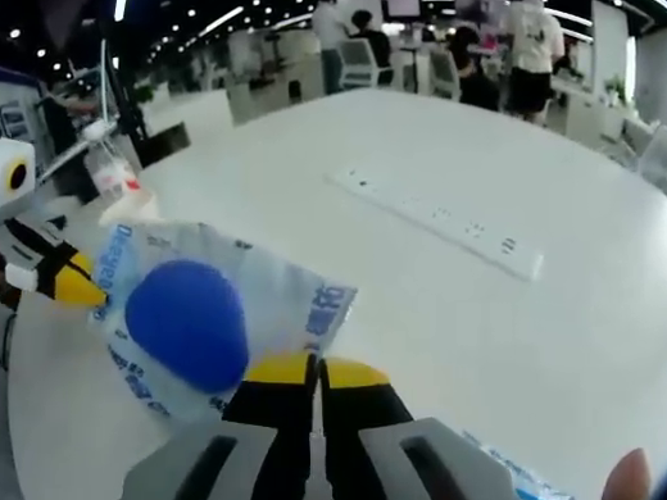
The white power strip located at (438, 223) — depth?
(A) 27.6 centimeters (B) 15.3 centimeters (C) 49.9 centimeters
(A) 27.6 centimeters
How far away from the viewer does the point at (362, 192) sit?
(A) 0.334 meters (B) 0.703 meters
(A) 0.334 meters
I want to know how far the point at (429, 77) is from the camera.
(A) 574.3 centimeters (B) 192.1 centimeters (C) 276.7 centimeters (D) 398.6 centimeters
(C) 276.7 centimeters
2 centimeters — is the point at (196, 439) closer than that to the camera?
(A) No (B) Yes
(A) No
